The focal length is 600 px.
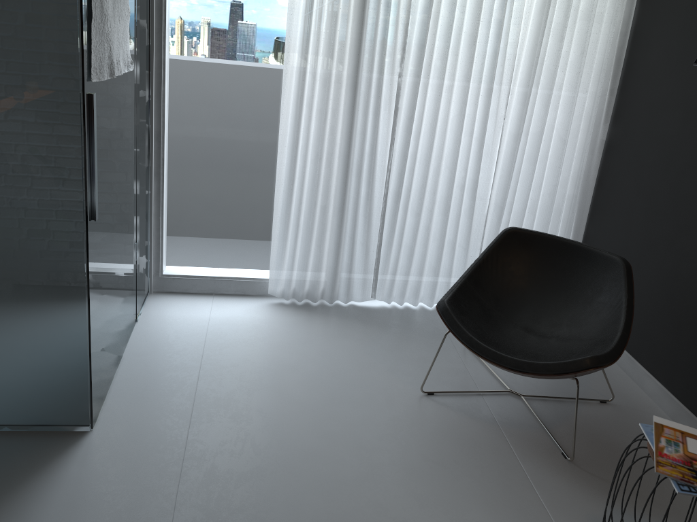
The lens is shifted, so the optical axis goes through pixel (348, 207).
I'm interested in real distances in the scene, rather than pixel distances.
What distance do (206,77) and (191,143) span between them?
0.36 metres

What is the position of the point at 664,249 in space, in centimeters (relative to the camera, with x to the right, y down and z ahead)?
(152, 20, 288)

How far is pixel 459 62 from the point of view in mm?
3221

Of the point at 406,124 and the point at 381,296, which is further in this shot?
the point at 381,296

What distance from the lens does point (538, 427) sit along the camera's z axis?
2.60m

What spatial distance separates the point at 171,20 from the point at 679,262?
2.72m

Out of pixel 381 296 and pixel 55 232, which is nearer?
pixel 55 232

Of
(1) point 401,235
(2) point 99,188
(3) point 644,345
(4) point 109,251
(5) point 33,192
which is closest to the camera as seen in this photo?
(5) point 33,192

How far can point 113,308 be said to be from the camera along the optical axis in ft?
8.28

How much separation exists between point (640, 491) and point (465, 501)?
2.31 ft

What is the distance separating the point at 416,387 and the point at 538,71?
179 centimetres

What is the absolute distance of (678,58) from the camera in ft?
9.41

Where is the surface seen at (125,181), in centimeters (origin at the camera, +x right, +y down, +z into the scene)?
(-97, -11, 262)

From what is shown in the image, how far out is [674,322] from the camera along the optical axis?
9.15 feet

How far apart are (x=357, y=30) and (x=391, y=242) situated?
117cm

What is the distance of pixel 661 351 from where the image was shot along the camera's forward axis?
2860mm

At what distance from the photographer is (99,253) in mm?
2224

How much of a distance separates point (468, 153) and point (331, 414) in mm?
1596

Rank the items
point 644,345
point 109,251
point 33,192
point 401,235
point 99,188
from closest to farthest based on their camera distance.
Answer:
point 33,192, point 99,188, point 109,251, point 644,345, point 401,235

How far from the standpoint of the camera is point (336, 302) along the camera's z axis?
3.54m

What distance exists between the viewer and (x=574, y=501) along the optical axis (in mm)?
2198

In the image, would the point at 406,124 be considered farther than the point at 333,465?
Yes

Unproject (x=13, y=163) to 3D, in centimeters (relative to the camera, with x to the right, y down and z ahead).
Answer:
(-109, -14, 195)
